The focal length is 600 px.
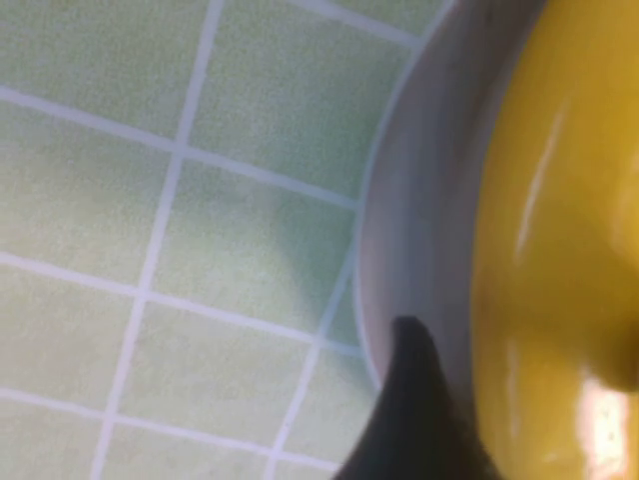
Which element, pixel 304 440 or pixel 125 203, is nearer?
pixel 125 203

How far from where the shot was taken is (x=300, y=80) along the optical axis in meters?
0.14

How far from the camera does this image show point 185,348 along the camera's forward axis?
163mm

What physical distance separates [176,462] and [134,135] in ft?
0.31

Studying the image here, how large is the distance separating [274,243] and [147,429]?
2.57 inches

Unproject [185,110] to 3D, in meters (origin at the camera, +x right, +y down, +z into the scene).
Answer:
(-0.029, -0.032, 0.139)

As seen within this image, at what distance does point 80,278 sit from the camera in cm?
15.3

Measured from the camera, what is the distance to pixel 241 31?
0.13 m

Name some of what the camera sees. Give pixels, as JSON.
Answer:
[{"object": "banana", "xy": [559, 251]}]

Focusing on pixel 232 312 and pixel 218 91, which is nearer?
pixel 218 91

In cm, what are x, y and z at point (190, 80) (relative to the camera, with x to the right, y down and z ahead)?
(-2.7, -3.8, 13.6)

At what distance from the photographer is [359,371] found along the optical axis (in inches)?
6.70

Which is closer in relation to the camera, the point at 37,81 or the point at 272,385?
the point at 37,81

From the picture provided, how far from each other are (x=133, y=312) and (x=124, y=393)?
2.5 centimetres

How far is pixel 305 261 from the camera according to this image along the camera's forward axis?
157 millimetres

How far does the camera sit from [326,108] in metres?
0.14

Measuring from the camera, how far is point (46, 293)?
153mm

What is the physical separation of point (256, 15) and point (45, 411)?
117 millimetres
